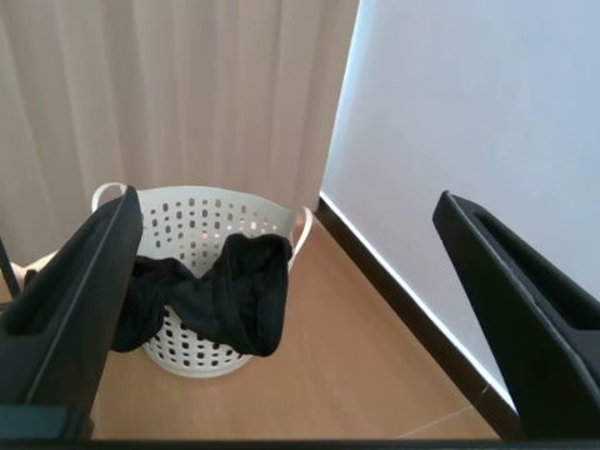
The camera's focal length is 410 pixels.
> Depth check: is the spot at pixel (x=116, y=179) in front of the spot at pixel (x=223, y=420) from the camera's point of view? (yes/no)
no
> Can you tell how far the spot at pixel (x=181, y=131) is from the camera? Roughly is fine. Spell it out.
one hundred eleven centimetres
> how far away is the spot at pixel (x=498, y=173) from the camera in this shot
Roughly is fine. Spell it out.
eighty-seven centimetres
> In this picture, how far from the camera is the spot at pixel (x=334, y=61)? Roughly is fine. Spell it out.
one hundred nineteen centimetres
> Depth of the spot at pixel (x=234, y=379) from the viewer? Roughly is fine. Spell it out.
ninety-seven centimetres
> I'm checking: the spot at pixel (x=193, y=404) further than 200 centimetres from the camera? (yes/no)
no
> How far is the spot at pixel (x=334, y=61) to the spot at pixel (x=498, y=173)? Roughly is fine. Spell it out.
fifty-seven centimetres
